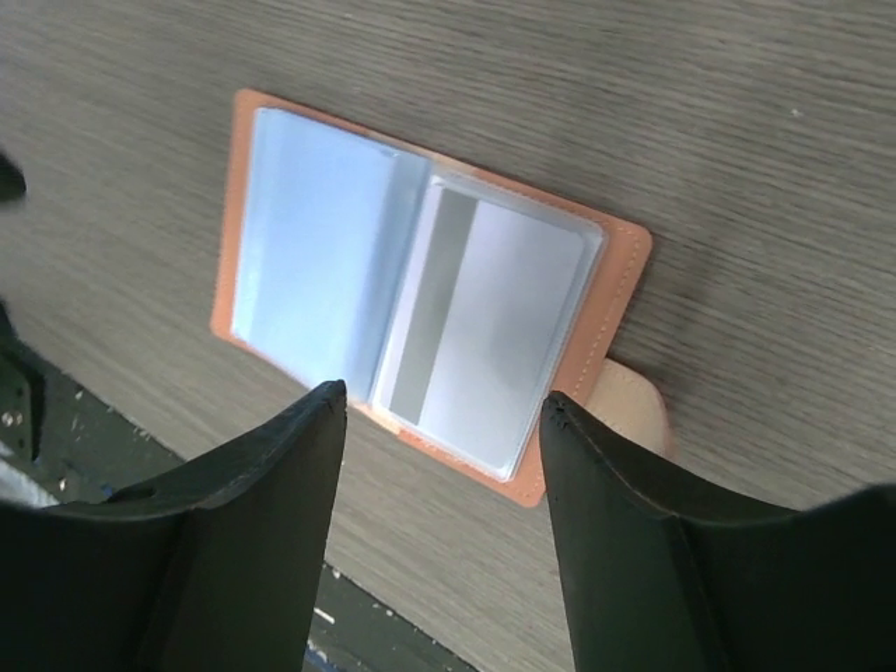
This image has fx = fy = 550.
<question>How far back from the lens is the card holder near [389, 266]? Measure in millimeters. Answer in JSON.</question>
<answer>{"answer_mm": 191}</answer>
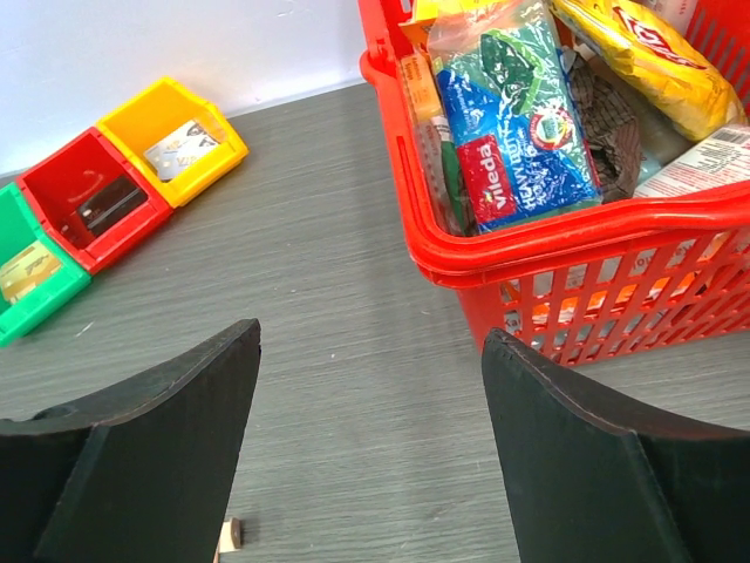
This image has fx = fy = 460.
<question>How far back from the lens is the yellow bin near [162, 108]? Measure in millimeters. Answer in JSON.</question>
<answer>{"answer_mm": 644}</answer>
